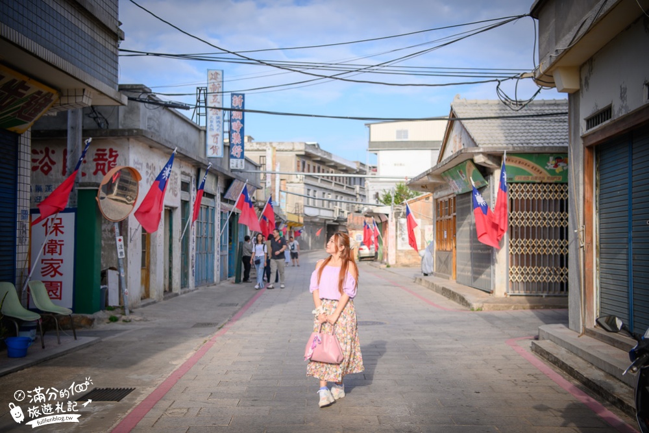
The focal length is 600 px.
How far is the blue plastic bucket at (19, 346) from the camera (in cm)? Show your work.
Opposite edges: (4, 342), (31, 342)
Physical span ≈ 34.4 cm
Span in the image = 31 - 4 = 27 px
Depth = focal length * physical span / span in the image = 600 * 34.4 / 27 = 764.4 cm
